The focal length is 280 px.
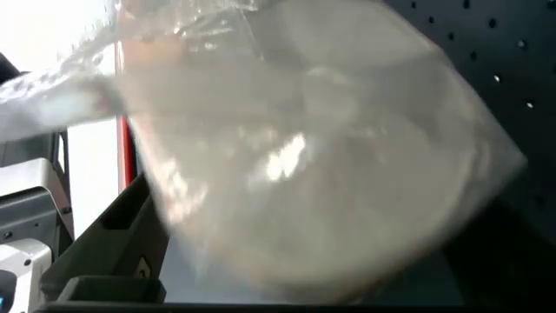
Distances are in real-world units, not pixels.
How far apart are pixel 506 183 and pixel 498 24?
11.3cm

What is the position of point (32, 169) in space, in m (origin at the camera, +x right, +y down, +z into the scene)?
(-0.338, 0.018, 0.397)

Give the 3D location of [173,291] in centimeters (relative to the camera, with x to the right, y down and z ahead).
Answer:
(-8.1, 10.7, 22.6)

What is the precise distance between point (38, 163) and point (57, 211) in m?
0.08

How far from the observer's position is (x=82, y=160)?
0.47m

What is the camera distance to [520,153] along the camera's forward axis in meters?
0.20

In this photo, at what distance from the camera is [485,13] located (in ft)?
0.63

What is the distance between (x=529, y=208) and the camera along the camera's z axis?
201 millimetres

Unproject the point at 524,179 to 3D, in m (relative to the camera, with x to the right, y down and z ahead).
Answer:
(0.174, 0.016, 0.198)

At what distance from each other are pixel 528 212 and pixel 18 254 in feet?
1.70

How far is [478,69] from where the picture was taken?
0.681 feet

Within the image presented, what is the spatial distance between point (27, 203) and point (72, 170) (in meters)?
0.10

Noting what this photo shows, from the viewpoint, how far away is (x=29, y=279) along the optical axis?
339 millimetres

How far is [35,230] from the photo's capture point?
1.241 ft

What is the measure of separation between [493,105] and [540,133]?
0.04 metres

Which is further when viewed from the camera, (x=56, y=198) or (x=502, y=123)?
(x=56, y=198)

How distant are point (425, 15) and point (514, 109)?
10.7 cm

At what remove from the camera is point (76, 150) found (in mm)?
475

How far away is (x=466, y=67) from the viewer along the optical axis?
0.22 meters
